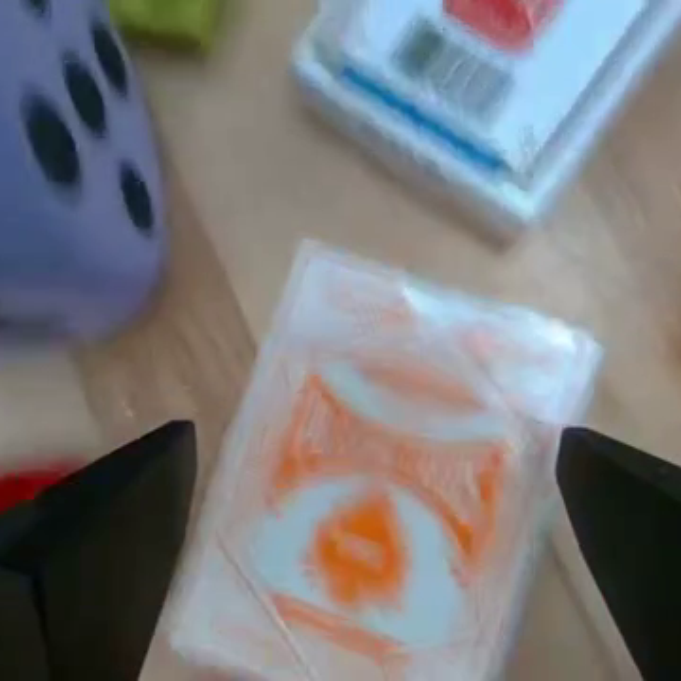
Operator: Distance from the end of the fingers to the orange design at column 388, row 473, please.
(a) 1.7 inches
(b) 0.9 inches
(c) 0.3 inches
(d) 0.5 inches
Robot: (b) 0.9 inches
